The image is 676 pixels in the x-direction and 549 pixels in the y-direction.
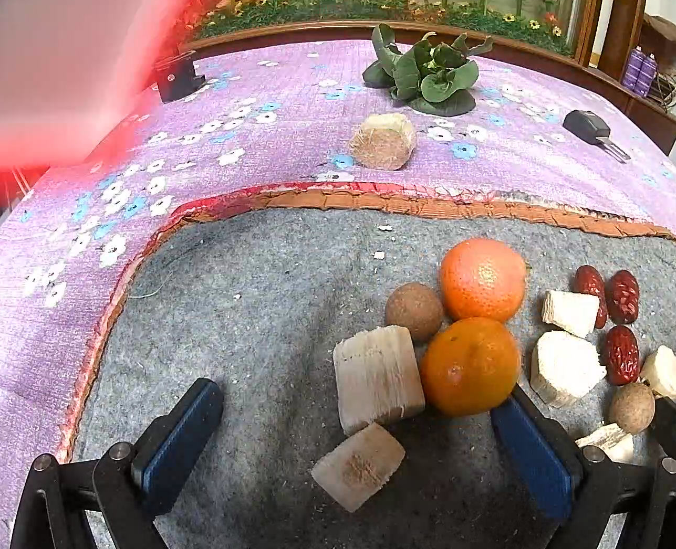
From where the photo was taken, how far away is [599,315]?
0.367 feet

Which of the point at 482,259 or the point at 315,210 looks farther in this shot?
the point at 315,210

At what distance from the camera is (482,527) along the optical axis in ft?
0.247

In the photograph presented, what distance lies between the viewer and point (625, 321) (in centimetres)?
11.4

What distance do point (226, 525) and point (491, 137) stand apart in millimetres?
308

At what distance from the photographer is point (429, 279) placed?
0.465 feet

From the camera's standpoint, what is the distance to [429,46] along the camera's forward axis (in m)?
0.262

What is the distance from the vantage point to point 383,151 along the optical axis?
0.645 feet

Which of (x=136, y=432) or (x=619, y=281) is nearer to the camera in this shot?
(x=136, y=432)

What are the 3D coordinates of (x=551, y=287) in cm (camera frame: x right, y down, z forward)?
(10.4, 0.5, 13.4)

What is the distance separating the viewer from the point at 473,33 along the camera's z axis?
0.889 meters

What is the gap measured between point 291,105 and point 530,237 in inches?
10.04

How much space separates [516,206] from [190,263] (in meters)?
0.180

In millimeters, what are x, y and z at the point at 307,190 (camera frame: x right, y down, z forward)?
(-17, -46, 173)

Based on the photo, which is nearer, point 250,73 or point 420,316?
point 420,316

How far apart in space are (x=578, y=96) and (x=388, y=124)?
1.492ft

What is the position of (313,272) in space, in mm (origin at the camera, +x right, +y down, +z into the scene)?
(-11, -1, 144)

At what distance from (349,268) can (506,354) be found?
78mm

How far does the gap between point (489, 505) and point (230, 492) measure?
89 mm

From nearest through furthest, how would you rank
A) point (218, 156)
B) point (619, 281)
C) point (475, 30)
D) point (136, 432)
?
point (136, 432) → point (619, 281) → point (218, 156) → point (475, 30)

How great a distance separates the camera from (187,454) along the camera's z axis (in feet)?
0.254

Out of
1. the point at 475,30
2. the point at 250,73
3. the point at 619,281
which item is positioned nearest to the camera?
the point at 619,281

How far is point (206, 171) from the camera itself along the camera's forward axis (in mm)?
219
